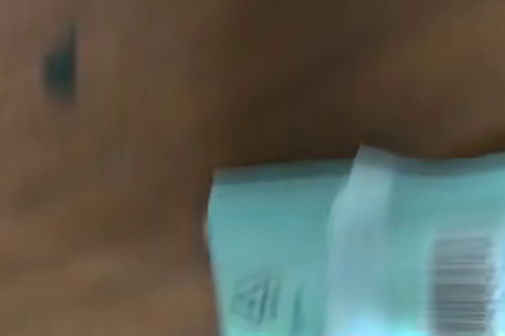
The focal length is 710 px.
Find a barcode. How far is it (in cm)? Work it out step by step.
Pixel: (464, 267)
Edges: (432, 291), (499, 291)
Size in pixels = 499 - 432 = 67 px
True size ≈ 1.3 cm
Distance from the camera = focal length * true size / size in pixels = 710 * 1.3 / 67 = 13.8 cm
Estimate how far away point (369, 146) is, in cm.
16.6
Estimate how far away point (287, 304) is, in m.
0.145
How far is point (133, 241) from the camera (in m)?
0.171
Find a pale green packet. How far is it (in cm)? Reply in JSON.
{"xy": [397, 265], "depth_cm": 14.1}
